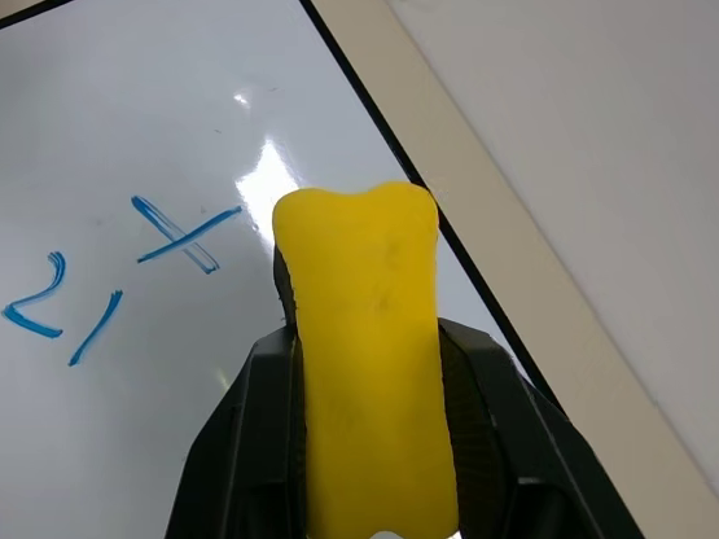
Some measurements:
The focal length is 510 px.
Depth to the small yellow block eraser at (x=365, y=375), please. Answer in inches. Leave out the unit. 3.3
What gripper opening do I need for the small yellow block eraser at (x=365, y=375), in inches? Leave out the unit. 0.9
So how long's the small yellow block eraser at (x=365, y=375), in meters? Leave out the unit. 0.058
